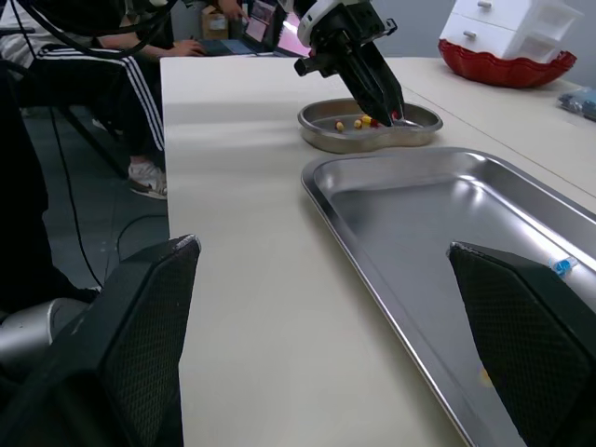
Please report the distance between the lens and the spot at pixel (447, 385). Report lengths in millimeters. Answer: 160
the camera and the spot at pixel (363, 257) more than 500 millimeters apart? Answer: nope
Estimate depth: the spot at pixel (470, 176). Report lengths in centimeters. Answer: 36.7
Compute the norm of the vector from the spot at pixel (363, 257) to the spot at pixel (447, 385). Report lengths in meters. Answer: 0.089
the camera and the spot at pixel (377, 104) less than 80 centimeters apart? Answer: yep
